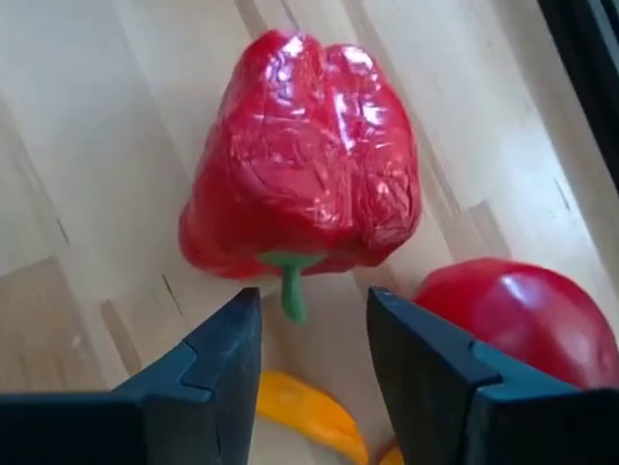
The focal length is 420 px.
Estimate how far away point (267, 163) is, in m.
0.096
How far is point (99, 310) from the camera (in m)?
0.144
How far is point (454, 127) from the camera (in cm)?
18.2
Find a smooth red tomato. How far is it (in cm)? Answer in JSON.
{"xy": [520, 324], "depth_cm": 12.1}
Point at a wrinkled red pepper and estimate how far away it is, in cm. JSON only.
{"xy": [303, 160], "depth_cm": 9.8}
